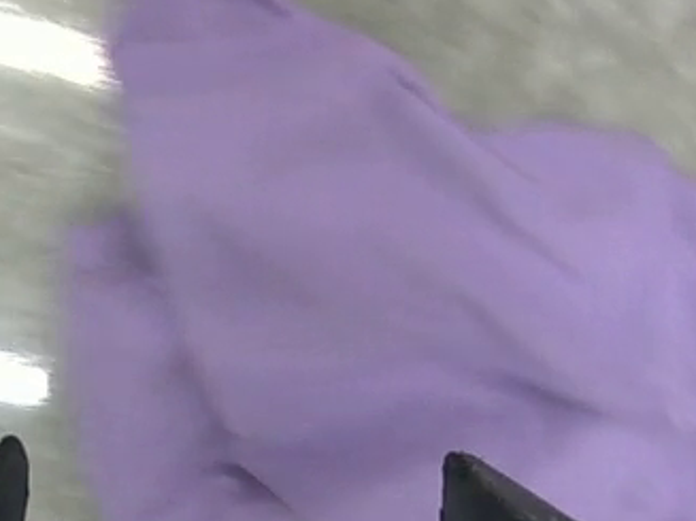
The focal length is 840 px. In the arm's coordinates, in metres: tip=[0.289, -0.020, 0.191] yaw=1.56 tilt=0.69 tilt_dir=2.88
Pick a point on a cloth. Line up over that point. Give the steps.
Cloth: at (341, 288)
Where the gripper would land: (160, 314)
Error right in the image ~ 0.072 m
Error up in the image ~ 0.010 m
Image right, in the arm's axes = (cos(yaw), sin(yaw)) = (cos(1.56), sin(1.56)) = (0.011, 1.000)
Image up, in the arm's axes = (-sin(yaw), cos(yaw)) = (-1.000, 0.011)
Move = error right * image right + error up * image up = 0.072 * (0.011, 1.000) + 0.010 * (-1.000, 0.011) = (-0.009, 0.072) m
New position = tip + move = (0.289, -0.020) + (-0.009, 0.072) = (0.280, 0.052) m
Length of the move = sqrt((-0.009)**2 + 0.072**2) = 0.073 m
Lined up before the move (within 0.02 m)? 0.073 >= 0.02, so no
